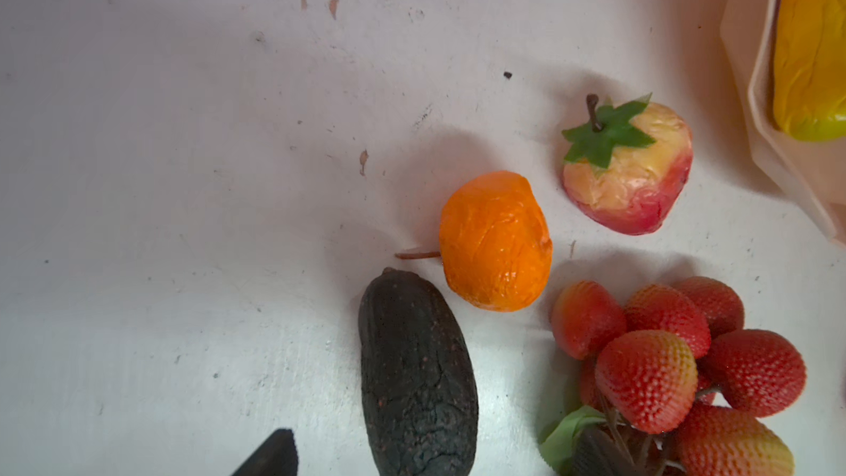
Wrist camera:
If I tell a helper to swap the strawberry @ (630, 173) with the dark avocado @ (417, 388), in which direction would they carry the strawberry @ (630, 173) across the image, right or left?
left
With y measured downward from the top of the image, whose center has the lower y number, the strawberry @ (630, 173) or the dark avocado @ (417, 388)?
the strawberry
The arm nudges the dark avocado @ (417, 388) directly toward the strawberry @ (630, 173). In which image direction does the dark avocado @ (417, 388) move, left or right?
right
